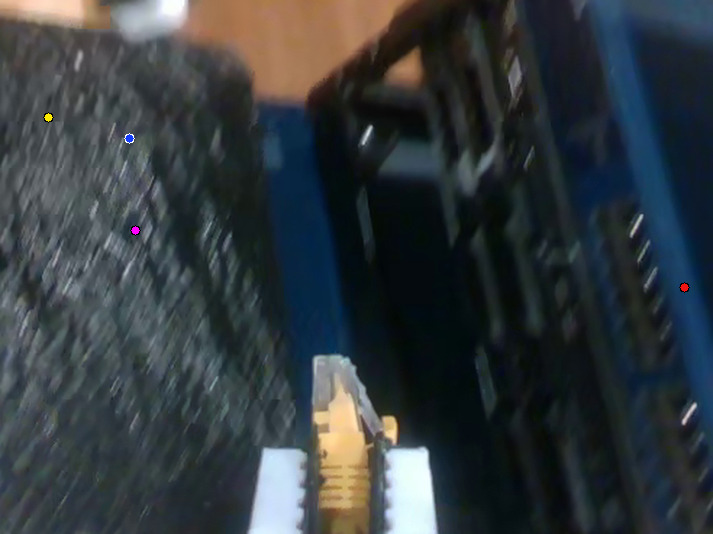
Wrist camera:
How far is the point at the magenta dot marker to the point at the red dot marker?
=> 30.9 cm
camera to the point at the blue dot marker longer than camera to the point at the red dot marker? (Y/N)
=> Y
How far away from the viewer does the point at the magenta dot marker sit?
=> 52.9 cm
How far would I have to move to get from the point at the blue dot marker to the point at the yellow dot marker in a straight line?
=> 4.8 cm
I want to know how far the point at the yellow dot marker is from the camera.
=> 50.9 cm
